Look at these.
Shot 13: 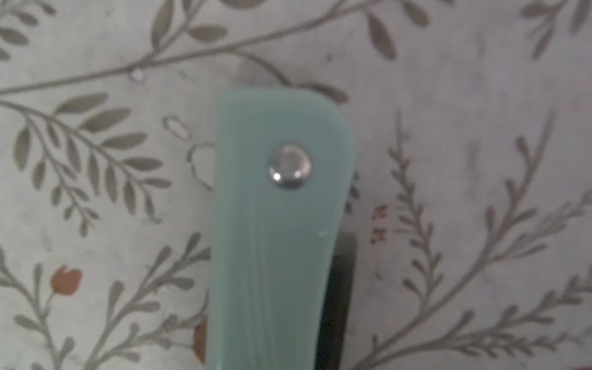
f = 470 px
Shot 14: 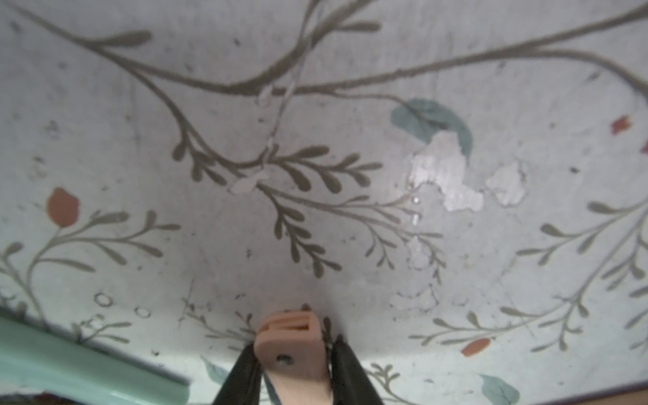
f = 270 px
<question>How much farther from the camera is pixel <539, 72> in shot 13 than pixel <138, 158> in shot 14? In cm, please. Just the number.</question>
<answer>2.3</answer>
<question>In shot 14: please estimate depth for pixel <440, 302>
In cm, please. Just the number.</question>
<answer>8.3</answer>
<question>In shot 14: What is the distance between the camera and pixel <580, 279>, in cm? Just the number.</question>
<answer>8.2</answer>
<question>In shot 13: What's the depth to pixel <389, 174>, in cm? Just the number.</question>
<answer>8.3</answer>
